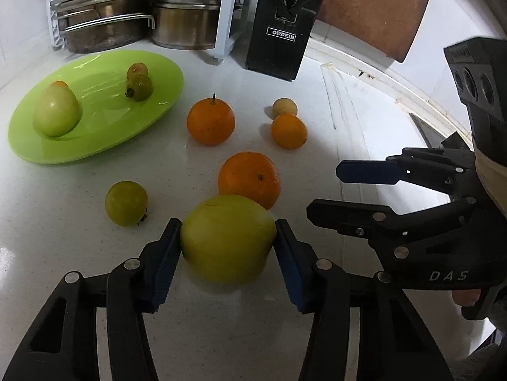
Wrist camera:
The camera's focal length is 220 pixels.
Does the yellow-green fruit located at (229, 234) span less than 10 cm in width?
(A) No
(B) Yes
(B)
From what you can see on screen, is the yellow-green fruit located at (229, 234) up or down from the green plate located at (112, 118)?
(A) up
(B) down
(B)
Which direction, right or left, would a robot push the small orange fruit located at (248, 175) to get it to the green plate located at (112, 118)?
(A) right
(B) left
(B)
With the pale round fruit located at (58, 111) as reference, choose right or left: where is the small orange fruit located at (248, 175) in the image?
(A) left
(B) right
(B)
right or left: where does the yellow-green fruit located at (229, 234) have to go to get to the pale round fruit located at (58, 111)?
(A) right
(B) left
(B)
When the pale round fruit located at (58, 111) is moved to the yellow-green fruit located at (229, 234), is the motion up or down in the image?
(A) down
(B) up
(A)
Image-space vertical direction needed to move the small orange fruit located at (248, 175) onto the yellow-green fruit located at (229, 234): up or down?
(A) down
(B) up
(A)
